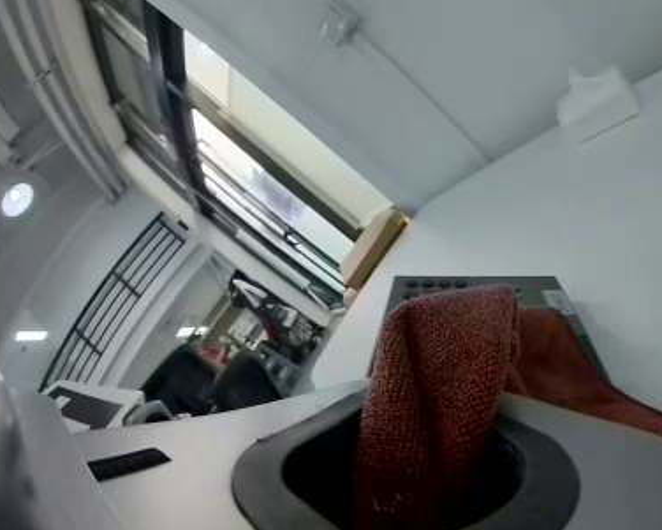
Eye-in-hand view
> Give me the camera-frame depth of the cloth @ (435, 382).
I'd estimate 6.7 cm.
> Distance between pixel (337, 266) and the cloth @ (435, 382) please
roughly 237.6 cm
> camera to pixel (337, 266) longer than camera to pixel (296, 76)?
Yes
